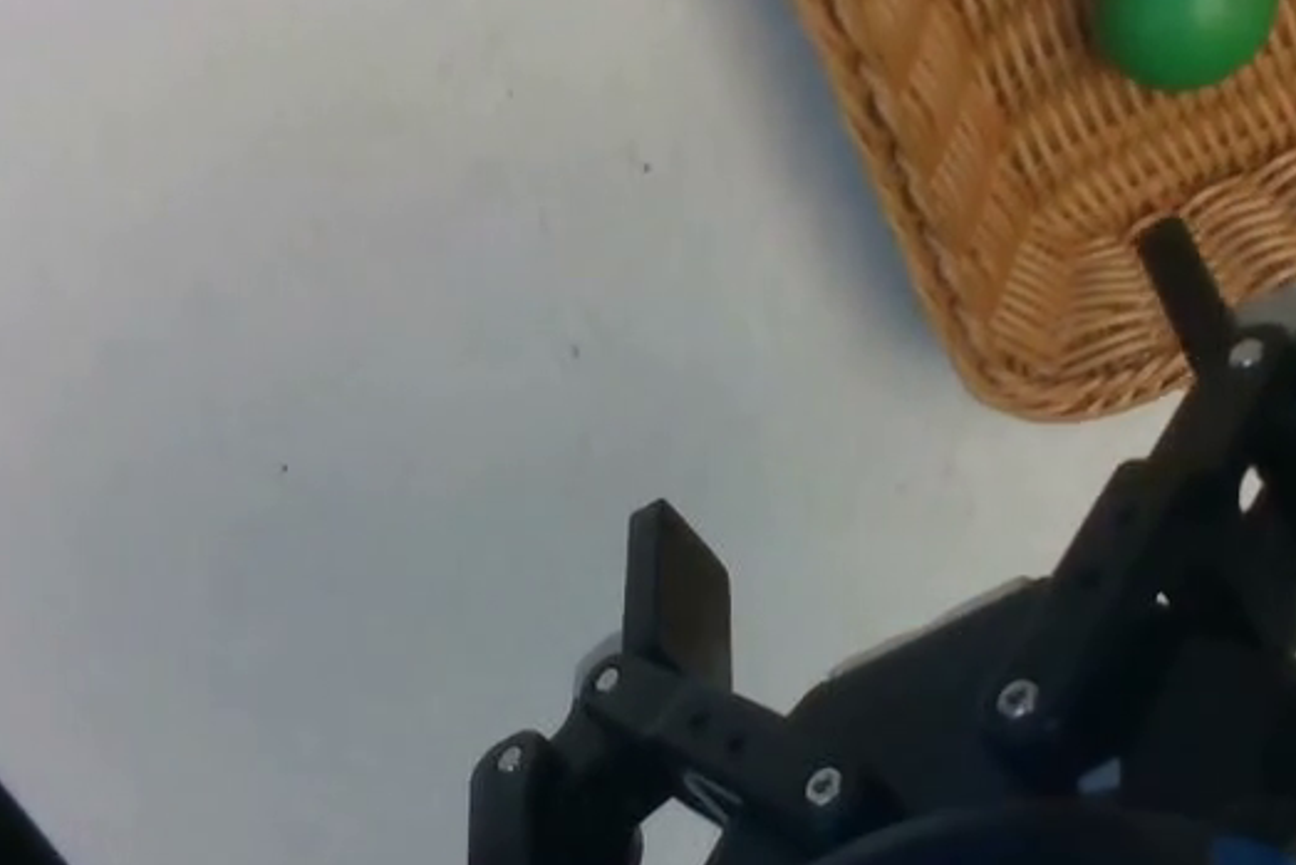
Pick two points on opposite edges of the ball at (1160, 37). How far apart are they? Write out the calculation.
True span ≈ 4.6 cm
Edge pixels: (1086, 37), (1269, 37)
Apparent span = 1269 - 1086 = 183 px
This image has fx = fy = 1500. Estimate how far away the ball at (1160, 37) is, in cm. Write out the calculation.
Distance from the camera = focal length · true span / apparent span = 1500 · 4.6 / 183 = 37.7 cm
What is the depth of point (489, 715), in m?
0.596
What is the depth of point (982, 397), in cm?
42.6
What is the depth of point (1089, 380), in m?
0.426
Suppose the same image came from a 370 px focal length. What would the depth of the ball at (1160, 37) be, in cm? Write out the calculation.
Distance from the camera = focal length · true span / apparent span = 370 · 4.6 / 183 = 9.3 cm
